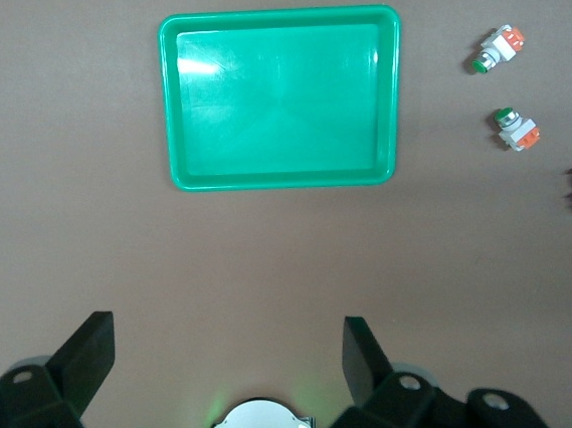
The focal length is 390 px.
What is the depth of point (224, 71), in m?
0.572
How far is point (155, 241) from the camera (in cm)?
63.8
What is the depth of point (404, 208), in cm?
62.3
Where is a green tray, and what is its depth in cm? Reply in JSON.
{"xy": [282, 96], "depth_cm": 58.1}
